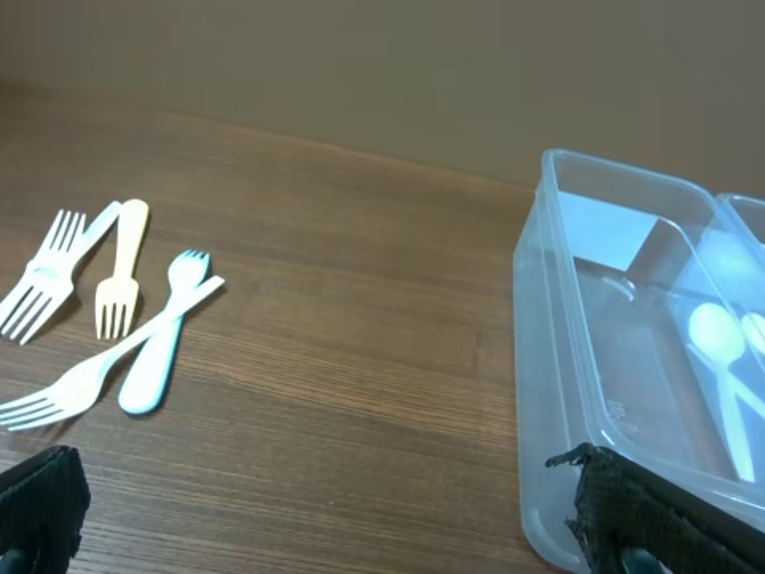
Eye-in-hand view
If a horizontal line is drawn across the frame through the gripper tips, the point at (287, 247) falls above it.
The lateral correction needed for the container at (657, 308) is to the right.
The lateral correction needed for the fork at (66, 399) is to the left.
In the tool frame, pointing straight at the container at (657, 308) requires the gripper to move down.
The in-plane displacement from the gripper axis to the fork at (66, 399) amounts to 14.5 cm to the left and 10.4 cm down.
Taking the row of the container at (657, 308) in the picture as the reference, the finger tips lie below it.
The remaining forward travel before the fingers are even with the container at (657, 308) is 31.5 cm.
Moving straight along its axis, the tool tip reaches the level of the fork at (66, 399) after 15.3 cm.
